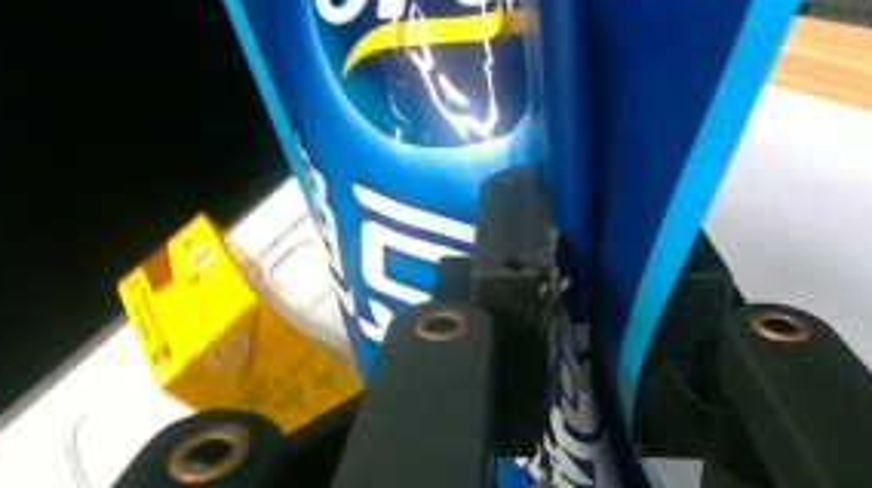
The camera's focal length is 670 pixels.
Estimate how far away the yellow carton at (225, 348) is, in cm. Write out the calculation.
Actual size ≈ 3.8 cm
Endpoints: (178, 394), (269, 307)
Size in pixels = √((269 - 178)² + (394 - 307)²) = 126 px
Distance from the camera = focal length × actual size / size in pixels = 670 × 3.8 / 126 = 20.2 cm
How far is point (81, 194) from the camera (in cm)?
100.9
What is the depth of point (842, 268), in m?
0.270
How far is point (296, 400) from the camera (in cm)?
24.2
